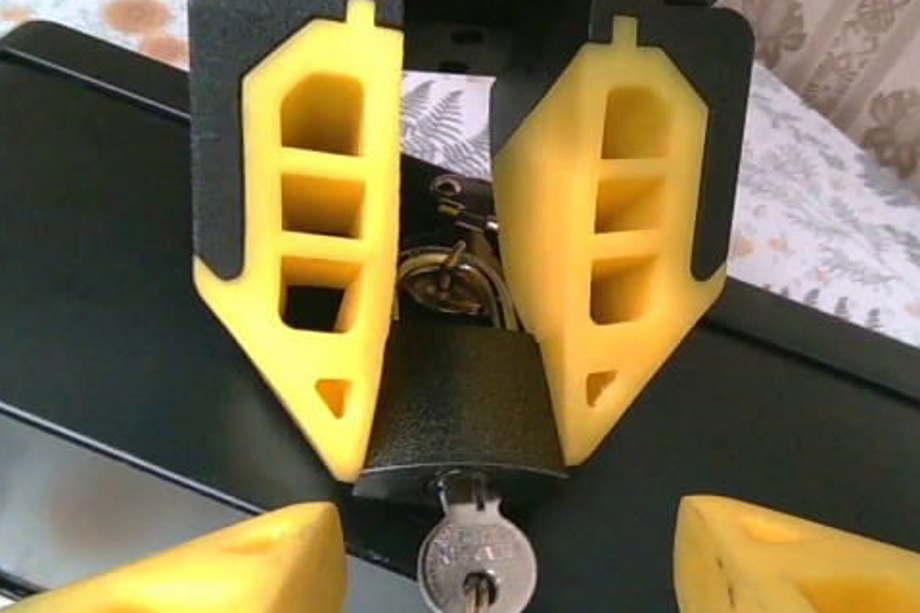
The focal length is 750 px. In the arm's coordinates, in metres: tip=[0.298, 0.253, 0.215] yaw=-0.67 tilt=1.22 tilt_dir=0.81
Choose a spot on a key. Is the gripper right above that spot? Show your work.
Key: at (476, 566)
Spot straight below the gripper: (491, 572)
Error right in the picture: about -0.002 m
Error up in the picture: about 0.001 m
Picture right, in the arm's axes = (cos(yaw), sin(yaw)) = (cos(-0.67), sin(-0.67)) = (0.784, -0.621)
Picture up, in the arm's axes = (-sin(yaw), cos(yaw)) = (0.621, 0.784)
Move = error right * picture right + error up * picture up = -0.002 * (0.784, -0.621) + 0.001 * (0.621, 0.784) = (-0.001, 0.002) m
Goal = tip + move = (0.298, 0.253) + (-0.001, 0.002) = (0.297, 0.255) m
Length of the move = sqrt((-0.001)^2 + 0.002^2) = 0.002 m
Lined up (within 0.02 m)? 0.002 < 0.02, so yes
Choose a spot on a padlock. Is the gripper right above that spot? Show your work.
Padlock: at (462, 401)
Spot straight below the gripper: (491, 572)
Error right in the picture: about -0.005 m
Error up in the picture: about 0.023 m
Picture right, in the arm's axes = (cos(yaw), sin(yaw)) = (cos(-0.67), sin(-0.67)) = (0.784, -0.621)
Picture up, in the arm's axes = (-sin(yaw), cos(yaw)) = (0.621, 0.784)
Move = error right * picture right + error up * picture up = -0.005 * (0.784, -0.621) + 0.023 * (0.621, 0.784) = (0.010, 0.021) m
Goal = tip + move = (0.298, 0.253) + (0.010, 0.021) = (0.308, 0.274) m
Length of the move = sqrt(0.010^2 + 0.021^2) = 0.023 m
Lined up (within 0.02 m)? 0.023 >= 0.02, so no
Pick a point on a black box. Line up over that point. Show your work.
Black box: at (56, 271)
Spot straight below the gripper: (491, 572)
Error right in the picture: about -0.078 m
Error up in the picture: about 0.053 m
Picture right, in the arm's axes = (cos(yaw), sin(yaw)) = (cos(-0.67), sin(-0.67)) = (0.784, -0.621)
Picture up, in the arm's axes = (-sin(yaw), cos(yaw)) = (0.621, 0.784)
Move = error right * picture right + error up * picture up = -0.078 * (0.784, -0.621) + 0.053 * (0.621, 0.784) = (-0.028, 0.090) m
Goal = tip + move = (0.298, 0.253) + (-0.028, 0.090) = (0.270, 0.343) m
Length of the move = sqrt((-0.028)^2 + 0.090^2) = 0.094 m
Already lined up (within 0.02 m)? 0.094 >= 0.02, so no
